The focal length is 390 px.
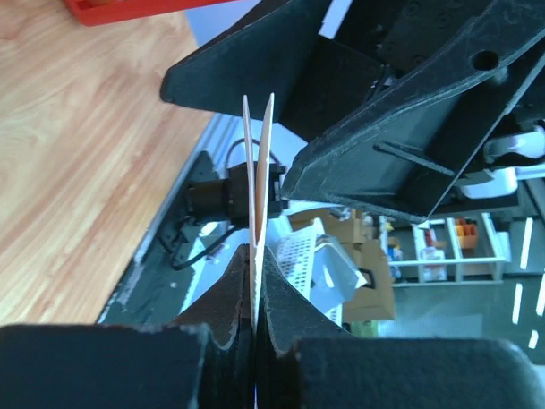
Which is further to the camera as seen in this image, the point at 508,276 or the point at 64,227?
the point at 508,276

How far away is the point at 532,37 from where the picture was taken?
12.8cm

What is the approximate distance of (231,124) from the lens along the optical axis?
76.8cm

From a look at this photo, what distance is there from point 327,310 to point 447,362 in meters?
1.021

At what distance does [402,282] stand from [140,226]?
14.864 ft

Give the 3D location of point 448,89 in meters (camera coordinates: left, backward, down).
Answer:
(-0.057, -0.128, -0.038)

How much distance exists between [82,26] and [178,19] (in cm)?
23.5

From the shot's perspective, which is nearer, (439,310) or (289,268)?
(289,268)

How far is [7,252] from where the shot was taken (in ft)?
1.011

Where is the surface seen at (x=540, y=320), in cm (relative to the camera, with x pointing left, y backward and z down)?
(-278.8, -409.7, 121.1)

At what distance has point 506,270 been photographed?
4449 mm

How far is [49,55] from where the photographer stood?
0.370 metres

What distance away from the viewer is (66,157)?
1.239 feet

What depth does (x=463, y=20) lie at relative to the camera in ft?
0.522

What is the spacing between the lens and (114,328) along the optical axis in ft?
0.108

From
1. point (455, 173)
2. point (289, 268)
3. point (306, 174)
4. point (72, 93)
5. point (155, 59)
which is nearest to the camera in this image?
point (306, 174)

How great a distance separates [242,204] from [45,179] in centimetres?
24.0

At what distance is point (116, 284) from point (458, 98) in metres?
0.390

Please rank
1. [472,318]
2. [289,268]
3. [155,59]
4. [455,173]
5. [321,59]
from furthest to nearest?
[472,318] > [289,268] > [155,59] > [321,59] > [455,173]

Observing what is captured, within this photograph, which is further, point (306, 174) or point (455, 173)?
point (455, 173)

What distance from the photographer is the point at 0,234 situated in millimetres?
304

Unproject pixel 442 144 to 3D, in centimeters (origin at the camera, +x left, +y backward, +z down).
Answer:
(-6.8, -15.7, -2.4)

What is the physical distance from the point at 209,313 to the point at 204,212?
485mm
